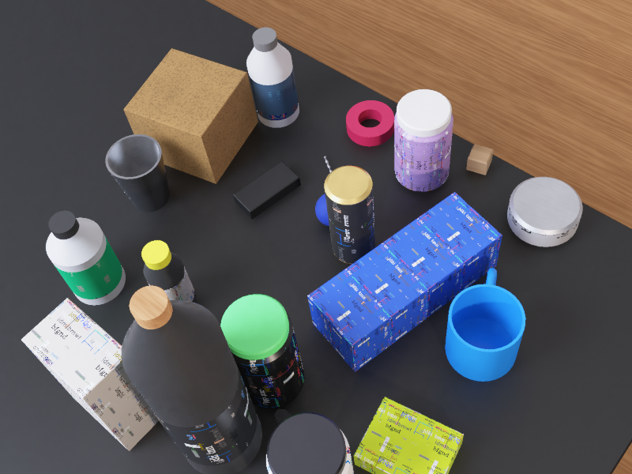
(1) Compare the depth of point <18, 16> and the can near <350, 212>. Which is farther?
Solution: Point <18, 16>
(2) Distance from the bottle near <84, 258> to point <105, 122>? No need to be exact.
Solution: Approximately 0.30 metres
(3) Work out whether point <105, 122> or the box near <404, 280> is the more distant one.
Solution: Point <105, 122>
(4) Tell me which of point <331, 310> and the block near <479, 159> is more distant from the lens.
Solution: The block near <479, 159>
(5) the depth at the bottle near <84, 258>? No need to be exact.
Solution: Approximately 0.92 metres
